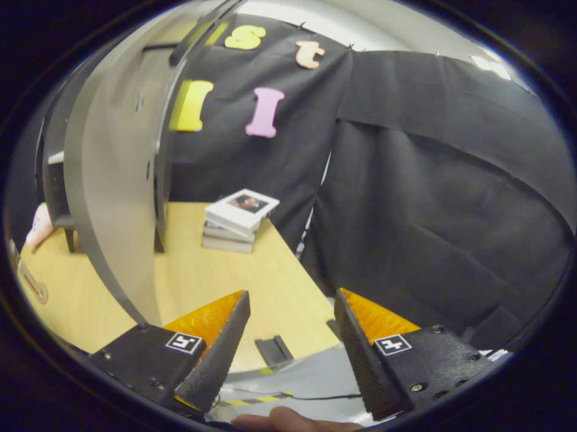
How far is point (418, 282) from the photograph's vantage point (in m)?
0.835

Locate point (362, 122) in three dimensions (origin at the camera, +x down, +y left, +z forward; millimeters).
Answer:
(-611, -413, 958)

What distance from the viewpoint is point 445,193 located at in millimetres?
695

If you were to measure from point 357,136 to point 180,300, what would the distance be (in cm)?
116.6

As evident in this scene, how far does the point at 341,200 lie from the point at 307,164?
12.37 inches

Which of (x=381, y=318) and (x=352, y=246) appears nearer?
(x=381, y=318)

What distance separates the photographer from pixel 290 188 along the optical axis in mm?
1168

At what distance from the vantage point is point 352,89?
935 mm

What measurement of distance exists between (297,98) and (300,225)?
0.921m

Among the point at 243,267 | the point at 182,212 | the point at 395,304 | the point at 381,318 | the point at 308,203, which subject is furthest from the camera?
the point at 308,203

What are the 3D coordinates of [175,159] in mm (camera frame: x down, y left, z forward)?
(-307, 514, 773)

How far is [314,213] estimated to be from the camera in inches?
52.95

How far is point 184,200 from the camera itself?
88.3 centimetres

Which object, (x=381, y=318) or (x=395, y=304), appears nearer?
(x=381, y=318)

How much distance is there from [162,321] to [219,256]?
275mm

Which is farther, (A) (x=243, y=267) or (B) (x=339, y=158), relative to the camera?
(B) (x=339, y=158)

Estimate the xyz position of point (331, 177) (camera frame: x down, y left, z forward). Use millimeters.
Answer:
(-274, -267, 1196)

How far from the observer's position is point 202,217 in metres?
0.701

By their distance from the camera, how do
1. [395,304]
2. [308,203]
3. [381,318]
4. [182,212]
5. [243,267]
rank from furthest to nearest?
[308,203] → [395,304] → [182,212] → [243,267] → [381,318]

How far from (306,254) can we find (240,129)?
1.078 metres

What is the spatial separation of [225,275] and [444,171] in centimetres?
98.9

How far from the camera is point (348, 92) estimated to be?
37.71 inches

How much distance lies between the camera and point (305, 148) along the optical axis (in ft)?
3.585
